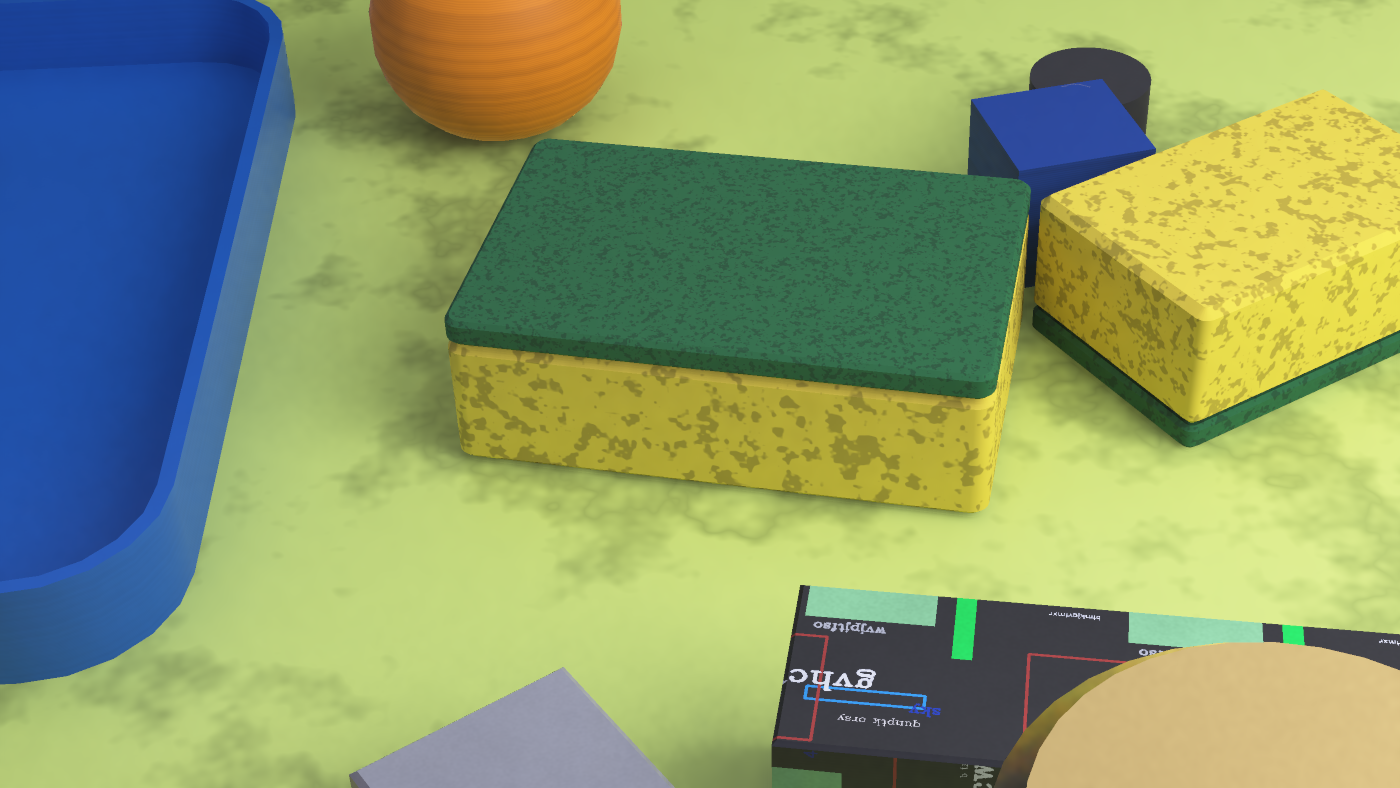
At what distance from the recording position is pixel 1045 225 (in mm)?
492

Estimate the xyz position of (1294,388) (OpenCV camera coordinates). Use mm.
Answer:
(129, -1, 484)

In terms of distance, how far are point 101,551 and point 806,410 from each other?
14.2 centimetres

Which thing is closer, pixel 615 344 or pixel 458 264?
pixel 615 344

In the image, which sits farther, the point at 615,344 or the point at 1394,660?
the point at 615,344

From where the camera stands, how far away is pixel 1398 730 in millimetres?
247

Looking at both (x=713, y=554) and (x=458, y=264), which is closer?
(x=713, y=554)

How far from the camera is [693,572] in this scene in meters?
0.451

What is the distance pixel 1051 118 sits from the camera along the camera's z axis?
0.521 m

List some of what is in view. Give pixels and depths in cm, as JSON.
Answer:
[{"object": "sponge", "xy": [1230, 267], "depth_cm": 46.6}]

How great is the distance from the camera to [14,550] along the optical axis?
0.459m

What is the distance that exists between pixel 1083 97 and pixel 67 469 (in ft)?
0.815

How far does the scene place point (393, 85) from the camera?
568 millimetres

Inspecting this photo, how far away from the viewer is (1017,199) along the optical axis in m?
0.488

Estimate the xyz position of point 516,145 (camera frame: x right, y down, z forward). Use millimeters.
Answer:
(-48, -65, 583)

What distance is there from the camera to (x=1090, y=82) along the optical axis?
534 mm

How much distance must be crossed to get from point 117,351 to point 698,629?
6.43 inches

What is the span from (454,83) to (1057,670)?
0.252 m
